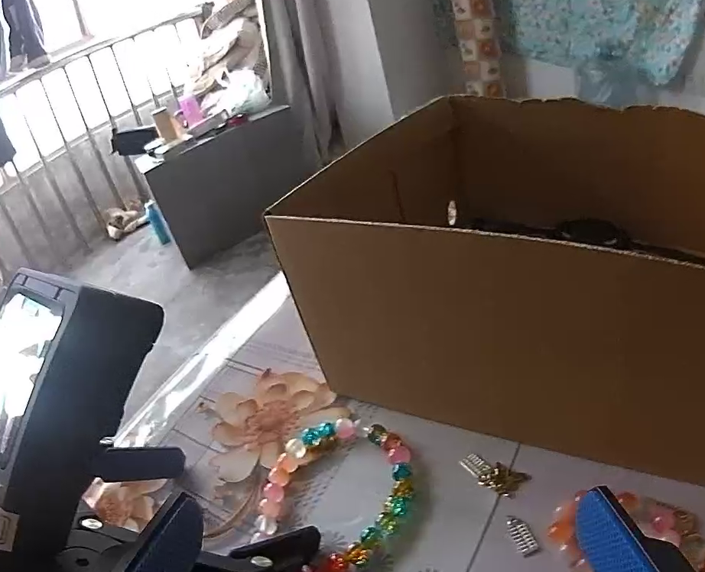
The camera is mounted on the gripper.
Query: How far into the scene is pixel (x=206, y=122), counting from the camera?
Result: 5.0 ft
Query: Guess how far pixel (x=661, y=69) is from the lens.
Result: 4.9 ft
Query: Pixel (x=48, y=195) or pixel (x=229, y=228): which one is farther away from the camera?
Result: pixel (x=48, y=195)
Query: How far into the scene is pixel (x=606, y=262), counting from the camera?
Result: 0.4 ft
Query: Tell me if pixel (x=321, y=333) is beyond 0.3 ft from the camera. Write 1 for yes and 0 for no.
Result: 1
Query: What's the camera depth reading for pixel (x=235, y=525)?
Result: 0.6 ft
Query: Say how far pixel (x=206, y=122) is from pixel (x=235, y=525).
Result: 5.2 ft
